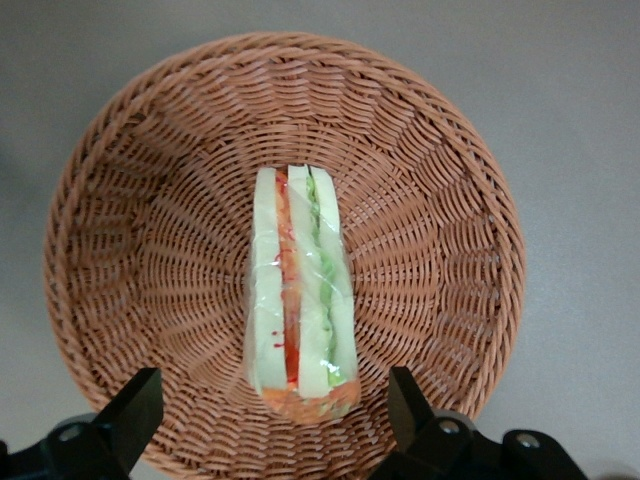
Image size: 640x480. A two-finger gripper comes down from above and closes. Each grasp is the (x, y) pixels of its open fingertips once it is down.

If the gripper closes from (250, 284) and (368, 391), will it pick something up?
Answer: No

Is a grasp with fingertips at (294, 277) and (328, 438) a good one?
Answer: No

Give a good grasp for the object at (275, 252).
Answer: [[224, 365], [392, 302]]

